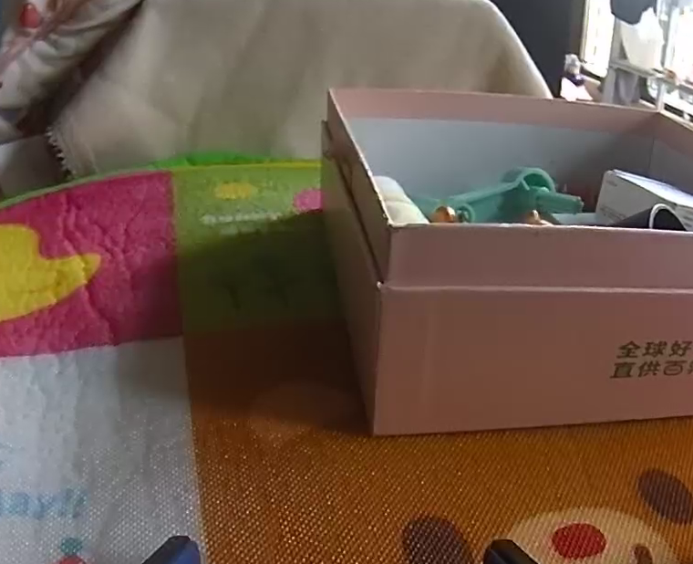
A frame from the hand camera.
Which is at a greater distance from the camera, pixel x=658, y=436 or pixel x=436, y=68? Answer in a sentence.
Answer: Comparing how far pixel x=658, y=436 and pixel x=436, y=68 are from the camera, the farther is pixel x=436, y=68.
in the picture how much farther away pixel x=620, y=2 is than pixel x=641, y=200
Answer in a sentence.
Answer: With pixel x=641, y=200 set to zero depth, pixel x=620, y=2 sits at 209.0 cm.
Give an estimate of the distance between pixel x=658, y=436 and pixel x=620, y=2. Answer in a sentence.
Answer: As the crow flies, pixel x=658, y=436 to pixel x=620, y=2 is 263.7 cm.
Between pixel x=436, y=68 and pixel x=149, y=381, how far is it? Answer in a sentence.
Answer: The actual distance between pixel x=149, y=381 and pixel x=436, y=68 is close to 33.3 cm.
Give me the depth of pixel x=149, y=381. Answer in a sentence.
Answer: From the viewpoint of this photo, pixel x=149, y=381 is 22.5 cm away.
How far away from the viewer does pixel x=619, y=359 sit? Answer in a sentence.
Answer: The camera's distance to pixel x=619, y=359 comes out to 19.7 cm.
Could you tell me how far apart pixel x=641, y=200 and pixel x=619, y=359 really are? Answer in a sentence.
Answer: The 3D distance between pixel x=641, y=200 and pixel x=619, y=359 comes to 10.9 cm.
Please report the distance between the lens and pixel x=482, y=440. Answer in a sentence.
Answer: The range from the camera to pixel x=482, y=440 is 20.2 cm.
